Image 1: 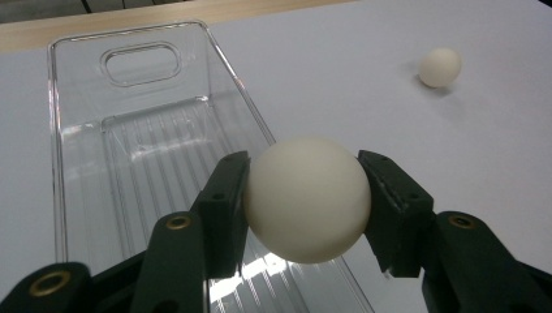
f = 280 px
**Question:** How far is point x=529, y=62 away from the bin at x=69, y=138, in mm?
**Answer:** about 518 mm

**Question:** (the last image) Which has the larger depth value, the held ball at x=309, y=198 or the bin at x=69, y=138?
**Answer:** the bin

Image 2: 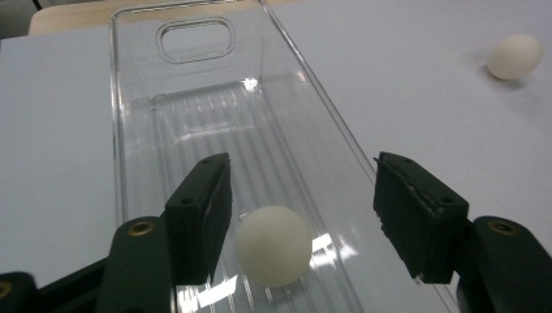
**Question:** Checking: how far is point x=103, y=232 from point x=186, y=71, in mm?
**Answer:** about 147 mm

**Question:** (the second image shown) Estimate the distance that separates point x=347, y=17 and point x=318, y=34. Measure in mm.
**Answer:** about 52 mm

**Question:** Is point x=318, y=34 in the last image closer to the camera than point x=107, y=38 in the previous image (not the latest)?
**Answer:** no

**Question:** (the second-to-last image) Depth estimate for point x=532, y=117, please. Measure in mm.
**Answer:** about 295 mm

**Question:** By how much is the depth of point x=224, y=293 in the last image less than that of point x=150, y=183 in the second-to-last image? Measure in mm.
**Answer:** 51 mm

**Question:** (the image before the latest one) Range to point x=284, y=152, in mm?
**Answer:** about 75 mm

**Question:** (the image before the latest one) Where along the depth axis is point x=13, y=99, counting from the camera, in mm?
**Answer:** about 238 mm

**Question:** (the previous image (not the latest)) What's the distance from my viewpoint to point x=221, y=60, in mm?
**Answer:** about 184 mm

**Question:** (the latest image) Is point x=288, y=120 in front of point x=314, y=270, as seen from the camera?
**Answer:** no

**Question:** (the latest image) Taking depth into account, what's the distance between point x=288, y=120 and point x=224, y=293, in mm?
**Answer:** about 133 mm

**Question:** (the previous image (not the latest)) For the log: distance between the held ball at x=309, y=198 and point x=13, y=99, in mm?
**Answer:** about 293 mm

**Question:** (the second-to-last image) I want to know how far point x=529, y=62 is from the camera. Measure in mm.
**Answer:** about 359 mm

